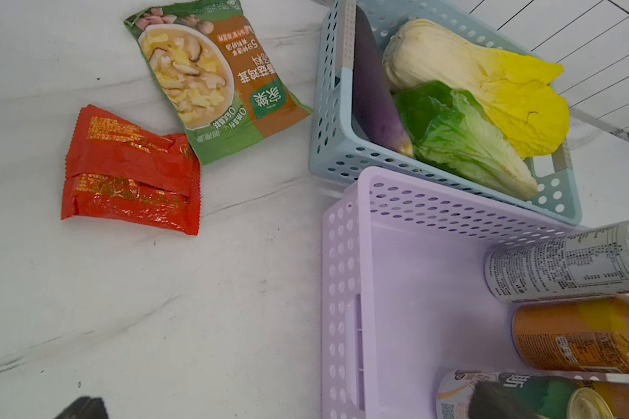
Q: If I pad the canvas so the red foil packet at 132,170 ends up centred, which side needs no padding, right or left?
A: right
Q: Does the pale yellow-leafed cabbage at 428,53 come after or before the image centre in a left-to-right scan?
A: after
Q: Using clock directions with 12 straight ahead, is the pale yellow-leafed cabbage nearer 9 o'clock or 3 o'clock for someone behind the camera facing the same way?
A: 3 o'clock
Q: Dragging a cursor across the photo from the right edge to the left edge, which would it pass first, the red foil packet at 132,170 or the purple aubergine?
A: the purple aubergine
Q: Shifting the gripper to the camera's right: is that moving closer to the purple aubergine?
A: yes
Q: With y measured upward from the image's bottom edge, which of the pale yellow-leafed cabbage or the red foil packet at 132,170 comes first when sorting by y descending?
A: the pale yellow-leafed cabbage
